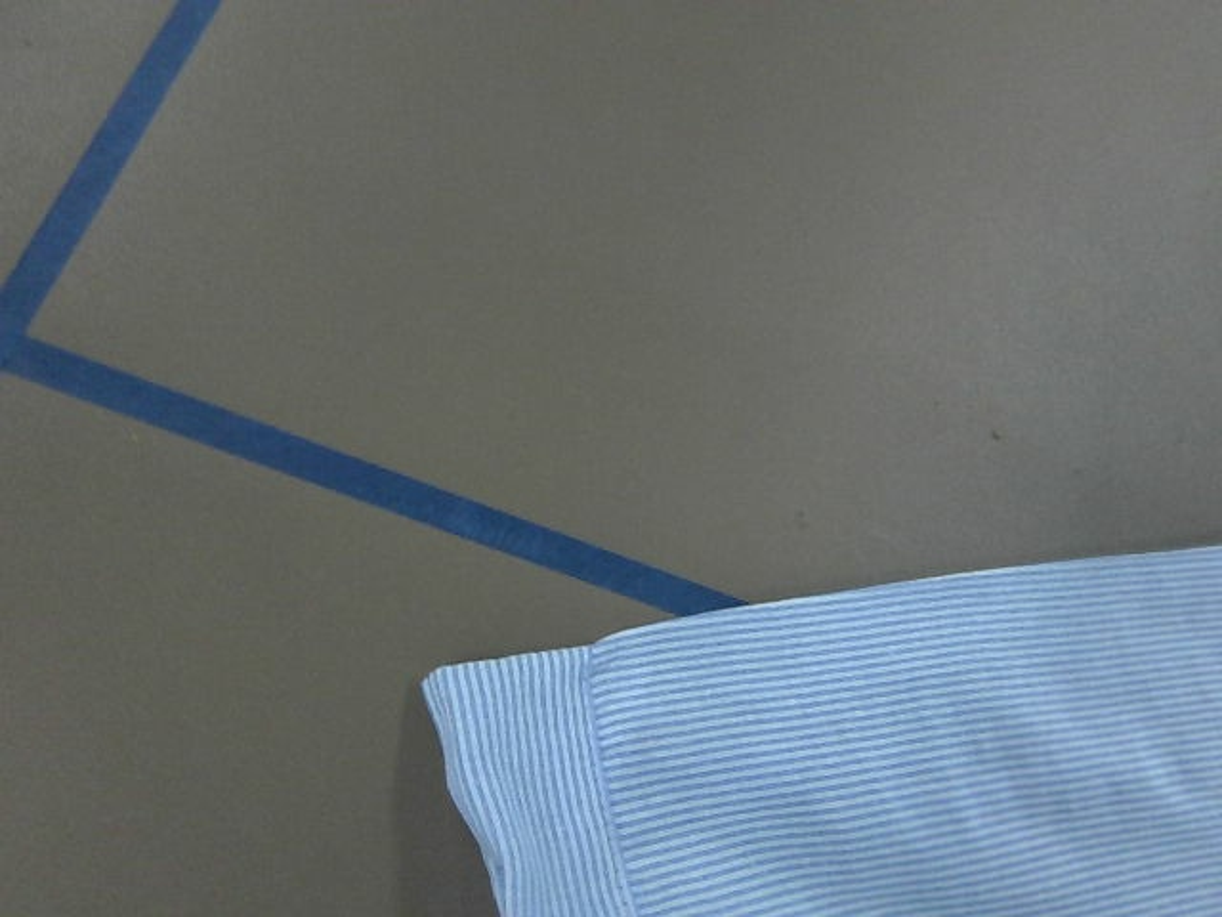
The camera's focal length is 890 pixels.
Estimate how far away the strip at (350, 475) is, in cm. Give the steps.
Actual size ≈ 18.2 cm
Endpoints: (13, 353), (717, 609)
Size in the image = √((717 - 13)² + (609 - 353)²) = 749 px
Distance from the camera = focal length · actual size / size in the image = 890 · 18.2 / 749 = 21.6 cm
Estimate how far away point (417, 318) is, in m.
0.233
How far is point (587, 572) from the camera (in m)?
0.226
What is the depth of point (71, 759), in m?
0.191
